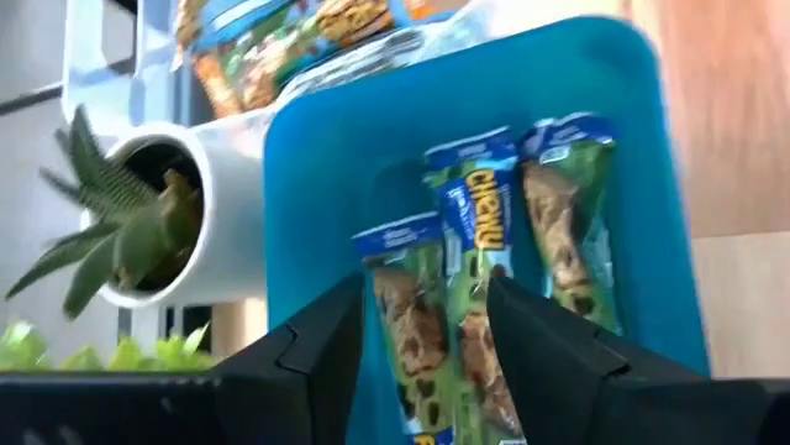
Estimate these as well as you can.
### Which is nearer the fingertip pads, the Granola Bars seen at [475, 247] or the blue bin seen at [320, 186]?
the Granola Bars

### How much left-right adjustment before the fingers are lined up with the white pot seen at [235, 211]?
left: 3.0 inches

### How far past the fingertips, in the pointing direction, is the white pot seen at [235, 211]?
2.2 inches

